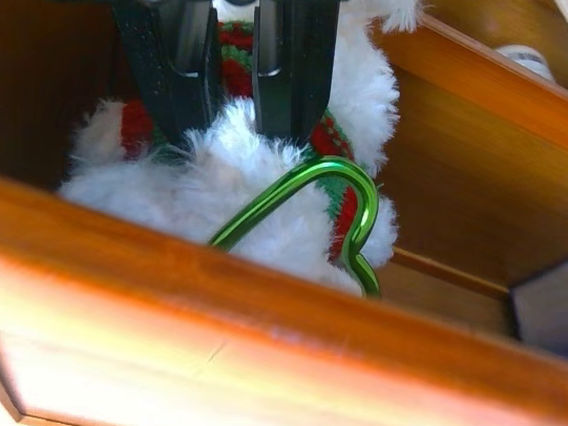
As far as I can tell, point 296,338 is 7 cm from the camera.
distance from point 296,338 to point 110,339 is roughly 4 cm
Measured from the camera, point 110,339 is 8 cm away.
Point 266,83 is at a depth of 7 cm.
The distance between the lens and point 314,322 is 8 cm.
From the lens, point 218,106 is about 8 cm away.
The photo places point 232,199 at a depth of 8 cm.
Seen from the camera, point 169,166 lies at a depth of 9 cm.
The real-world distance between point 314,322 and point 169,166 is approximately 4 cm.
